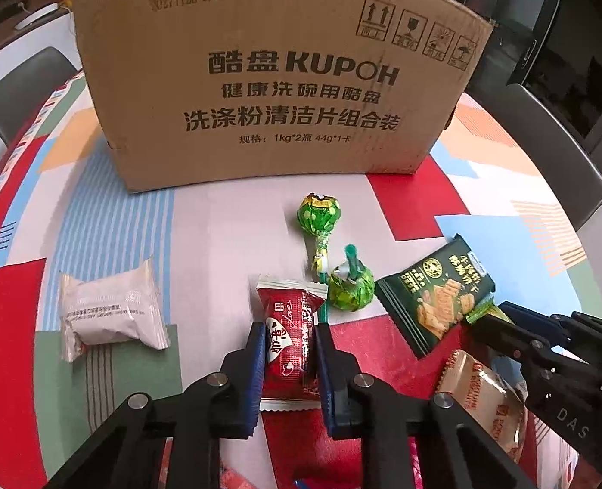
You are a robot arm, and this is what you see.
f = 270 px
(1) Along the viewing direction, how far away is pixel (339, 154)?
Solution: around 175 mm
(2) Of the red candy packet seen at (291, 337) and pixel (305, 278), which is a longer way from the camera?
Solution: pixel (305, 278)
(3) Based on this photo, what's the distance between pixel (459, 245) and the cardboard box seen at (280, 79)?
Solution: around 155 mm
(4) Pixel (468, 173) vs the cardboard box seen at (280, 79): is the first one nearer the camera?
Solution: nope
